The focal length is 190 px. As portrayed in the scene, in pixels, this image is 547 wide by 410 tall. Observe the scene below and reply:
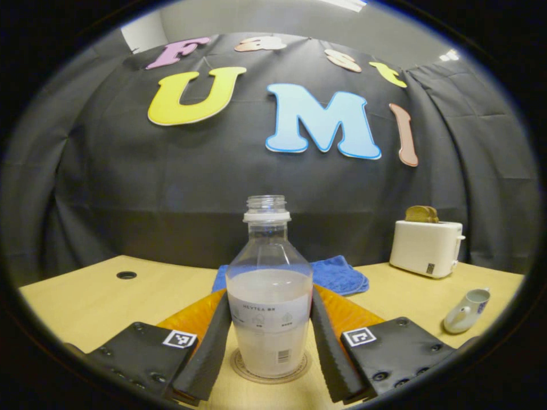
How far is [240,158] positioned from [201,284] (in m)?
0.39

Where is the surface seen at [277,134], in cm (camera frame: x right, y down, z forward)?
(1.4, -22.7, 48.3)

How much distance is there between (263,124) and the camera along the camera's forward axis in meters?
0.49

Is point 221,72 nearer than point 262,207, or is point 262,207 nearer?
point 262,207

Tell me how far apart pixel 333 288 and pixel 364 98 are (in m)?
0.76

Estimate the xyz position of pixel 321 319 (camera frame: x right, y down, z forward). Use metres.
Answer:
(0.030, 0.078, 0.087)

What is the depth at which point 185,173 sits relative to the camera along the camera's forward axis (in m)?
0.45

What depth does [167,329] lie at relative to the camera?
61mm

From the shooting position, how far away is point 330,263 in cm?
48.2

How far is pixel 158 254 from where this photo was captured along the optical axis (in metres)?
0.46

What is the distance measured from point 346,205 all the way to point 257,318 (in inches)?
18.75

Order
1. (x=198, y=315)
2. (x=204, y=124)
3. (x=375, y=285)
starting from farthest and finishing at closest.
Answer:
(x=204, y=124) > (x=375, y=285) > (x=198, y=315)

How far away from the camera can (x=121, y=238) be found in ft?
1.44

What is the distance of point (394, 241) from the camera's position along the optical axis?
49.8 centimetres

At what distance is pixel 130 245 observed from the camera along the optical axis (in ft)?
1.47

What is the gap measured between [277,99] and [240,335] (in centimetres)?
62.9

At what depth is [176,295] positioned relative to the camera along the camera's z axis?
0.30m

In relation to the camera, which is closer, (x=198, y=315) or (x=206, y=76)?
(x=198, y=315)

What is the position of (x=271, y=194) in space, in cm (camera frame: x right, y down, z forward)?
(-0.5, -3.2, 48.1)

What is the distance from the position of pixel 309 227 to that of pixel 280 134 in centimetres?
30.9

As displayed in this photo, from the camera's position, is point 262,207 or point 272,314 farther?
point 262,207

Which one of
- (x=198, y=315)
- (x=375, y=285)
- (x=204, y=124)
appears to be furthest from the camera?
(x=204, y=124)

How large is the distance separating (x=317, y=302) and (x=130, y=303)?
1.163 feet
